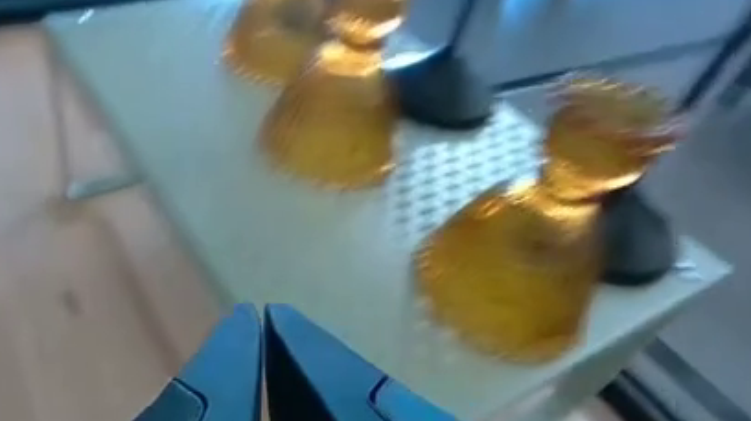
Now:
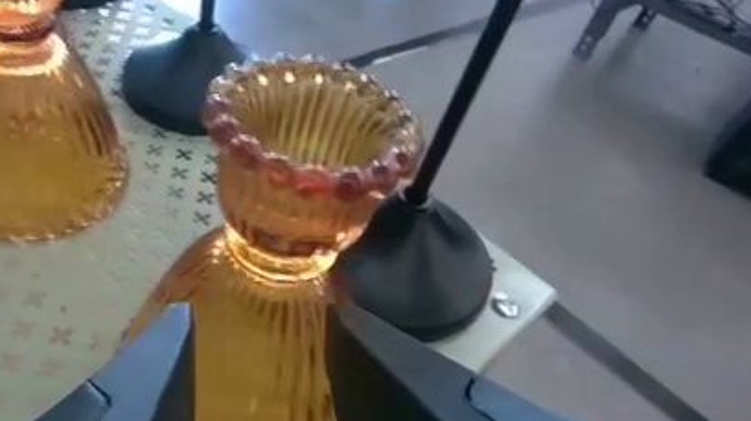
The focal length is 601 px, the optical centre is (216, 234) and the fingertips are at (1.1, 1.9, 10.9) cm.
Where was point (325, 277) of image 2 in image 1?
[593, 211]
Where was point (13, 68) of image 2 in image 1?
[350, 71]
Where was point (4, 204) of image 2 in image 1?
[324, 164]
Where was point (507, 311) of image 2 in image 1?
[687, 277]
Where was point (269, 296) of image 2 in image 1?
[544, 225]
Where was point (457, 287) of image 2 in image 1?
[651, 252]
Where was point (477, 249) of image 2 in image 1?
[668, 230]
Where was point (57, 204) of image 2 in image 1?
[359, 167]
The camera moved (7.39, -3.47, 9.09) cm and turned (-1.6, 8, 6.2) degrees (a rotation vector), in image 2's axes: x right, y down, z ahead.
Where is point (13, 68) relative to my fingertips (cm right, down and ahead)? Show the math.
Same point in image 1: (350, 71)
Lens distortion: small
Without the rotation = (350, 71) rotated by (1.6, -8, -6.2) degrees = (246, 47)
Disparity in x = 246 - 13 = 233 px
Pixels from centre = 246 - 216 = 30 px
Depth = (focal length * move right - pixels from centre * move ahead) / disparity = (601 * 7.39 - 30 * 9.09) / 233 = (4441.39 - 272.7) / 233 = 4168.69 / 233 = 17.9 cm
Right of the camera = (x - centre x) * depth / focal length = (13 - 216) * 17.9 / 601 = -6.0 cm
Down from the camera = (y - centre y) * depth / focal length = (68 - 234) * 17.9 / 601 = -4.9 cm
Offset = (right, down, depth) - fingertips = (-6.0, -4.9, 17.9) - (1.1, 1.9, 10.9) = (-7.1, -6.8, 7.0) cm
Between the fingers? no
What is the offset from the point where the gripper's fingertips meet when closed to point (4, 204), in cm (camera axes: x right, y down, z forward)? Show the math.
Same point in image 1: (324, 164)
Lens distortion: small
Without the rotation = (324, 164) rotated by (1.6, -8, -6.2) degrees = (230, 141)
Disparity in x = 230 - 4 = 226 px
Pixels from centre = 230 - 216 = 14 px
Depth = (focal length * move right - pixels from centre * move ahead) / disparity = (601 * 7.39 - 14 * 9.09) / 226 = (4441.39 - 127.26) / 226 = 4314.13 / 226 = 19.1 cm
Right of the camera = (x - centre x) * depth / focal length = (4 - 216) * 19.1 / 601 = -6.7 cm
Down from the camera = (y - centre y) * depth / focal length = (204 - 234) * 19.1 / 601 = -1.0 cm
Offset = (right, down, depth) - fingertips = (-6.7, -1.0, 19.1) - (1.1, 1.9, 10.9) = (-7.8, -2.9, 8.2) cm
Between the fingers? no
